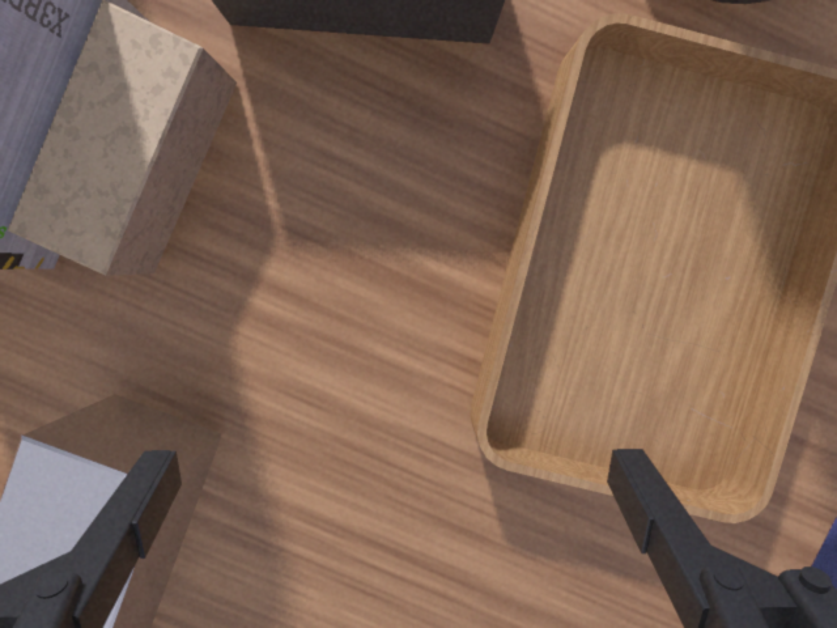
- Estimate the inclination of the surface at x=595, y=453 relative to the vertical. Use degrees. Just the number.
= 90
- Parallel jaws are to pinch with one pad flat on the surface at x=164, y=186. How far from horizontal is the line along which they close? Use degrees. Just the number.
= 0
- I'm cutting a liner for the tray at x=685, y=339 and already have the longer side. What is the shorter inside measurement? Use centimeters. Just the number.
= 9
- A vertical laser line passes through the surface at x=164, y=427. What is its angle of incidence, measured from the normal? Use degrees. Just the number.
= 90
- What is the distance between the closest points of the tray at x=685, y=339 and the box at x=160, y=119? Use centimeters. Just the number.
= 10
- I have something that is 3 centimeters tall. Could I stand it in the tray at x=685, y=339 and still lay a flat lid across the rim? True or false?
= False
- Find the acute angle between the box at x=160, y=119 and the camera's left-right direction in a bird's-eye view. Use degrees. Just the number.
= 65
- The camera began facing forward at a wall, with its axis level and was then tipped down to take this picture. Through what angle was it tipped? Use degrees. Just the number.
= 85
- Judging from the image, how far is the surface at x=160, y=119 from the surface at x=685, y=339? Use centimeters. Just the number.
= 18
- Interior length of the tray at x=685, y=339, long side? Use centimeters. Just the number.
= 14
